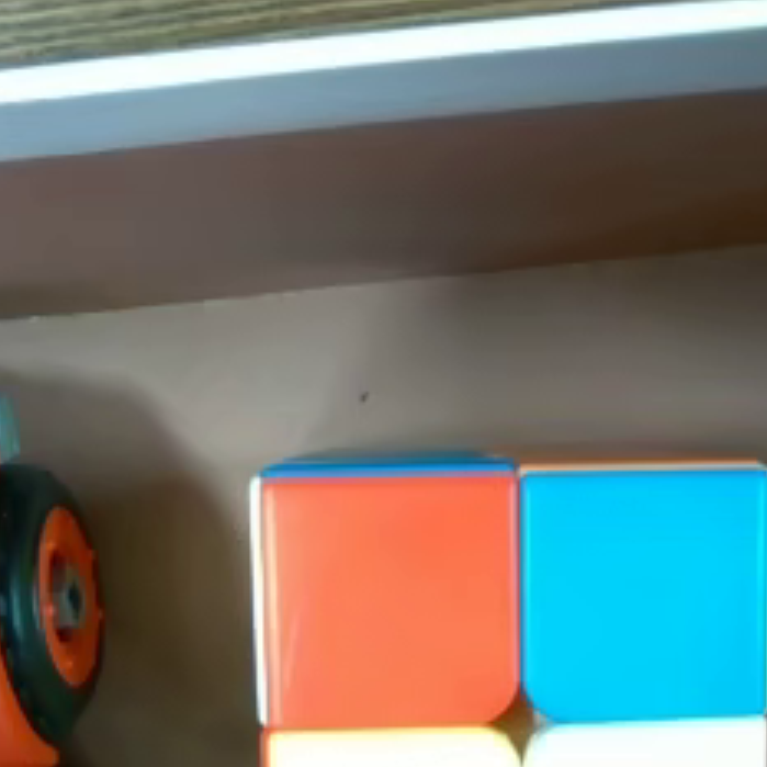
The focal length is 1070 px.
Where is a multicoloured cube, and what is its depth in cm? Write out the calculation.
Position in the image: (518, 607)
Opposite edges: (261, 712), (765, 712)
Size in the image = 765 - 261 = 504 px
Physical size ~ 4.8 cm
Depth = focal length * physical size / size in the image = 1070 * 4.8 / 504 = 10.2 cm
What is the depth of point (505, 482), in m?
0.10
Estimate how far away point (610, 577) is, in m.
0.10
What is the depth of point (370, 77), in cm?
6.7
